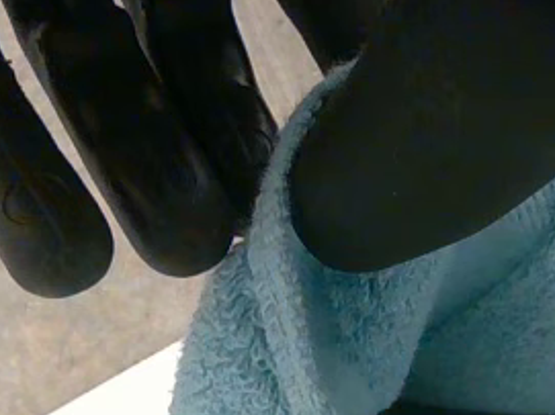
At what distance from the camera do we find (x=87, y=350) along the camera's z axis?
26.59 inches

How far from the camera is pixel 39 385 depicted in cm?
66.5

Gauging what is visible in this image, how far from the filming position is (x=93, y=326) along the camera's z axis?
676 mm

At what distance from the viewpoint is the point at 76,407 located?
64.7 cm

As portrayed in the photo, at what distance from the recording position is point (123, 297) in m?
0.683
